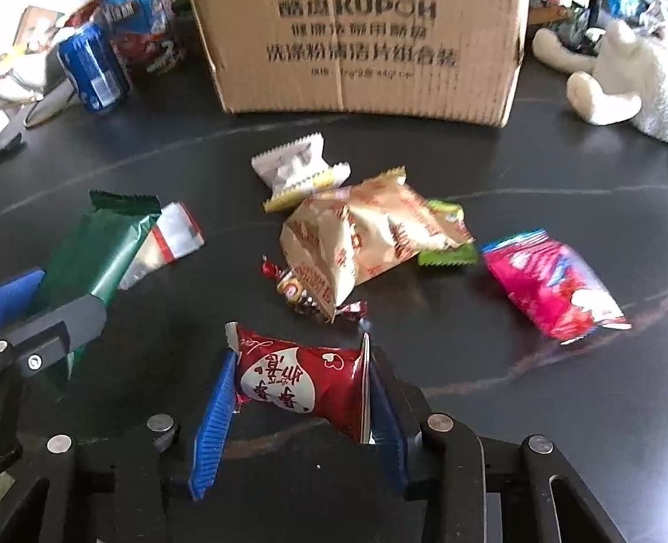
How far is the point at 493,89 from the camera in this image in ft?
0.686

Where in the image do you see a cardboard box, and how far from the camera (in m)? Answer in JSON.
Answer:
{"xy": [363, 20], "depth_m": 0.186}

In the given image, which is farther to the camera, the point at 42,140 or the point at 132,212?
the point at 42,140

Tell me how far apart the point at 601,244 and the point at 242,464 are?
0.782ft

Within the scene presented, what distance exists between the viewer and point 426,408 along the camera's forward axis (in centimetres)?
8.7

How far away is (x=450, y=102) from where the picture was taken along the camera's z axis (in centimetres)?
22.8

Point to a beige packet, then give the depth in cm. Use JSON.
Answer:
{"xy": [351, 239], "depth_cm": 14.5}

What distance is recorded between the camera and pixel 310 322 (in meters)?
0.169

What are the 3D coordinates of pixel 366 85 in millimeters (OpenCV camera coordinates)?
(26, -134, 230)

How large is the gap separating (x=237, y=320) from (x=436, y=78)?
205mm

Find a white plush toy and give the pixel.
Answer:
(648, 77)

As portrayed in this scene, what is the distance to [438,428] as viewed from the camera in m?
0.077

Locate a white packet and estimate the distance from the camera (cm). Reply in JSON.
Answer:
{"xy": [293, 164], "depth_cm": 19.0}

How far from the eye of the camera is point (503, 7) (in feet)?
0.510

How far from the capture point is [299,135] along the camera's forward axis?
0.817ft

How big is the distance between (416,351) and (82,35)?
1.403 feet

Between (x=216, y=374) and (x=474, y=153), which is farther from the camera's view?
(x=474, y=153)

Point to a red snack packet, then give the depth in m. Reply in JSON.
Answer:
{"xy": [299, 378], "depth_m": 0.101}

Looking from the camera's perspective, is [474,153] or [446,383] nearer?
[446,383]

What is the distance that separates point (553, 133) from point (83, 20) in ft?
1.780

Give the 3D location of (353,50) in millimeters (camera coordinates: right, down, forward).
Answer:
(17, -150, 207)

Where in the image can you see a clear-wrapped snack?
(168, 239)

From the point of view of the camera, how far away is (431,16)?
17.5cm
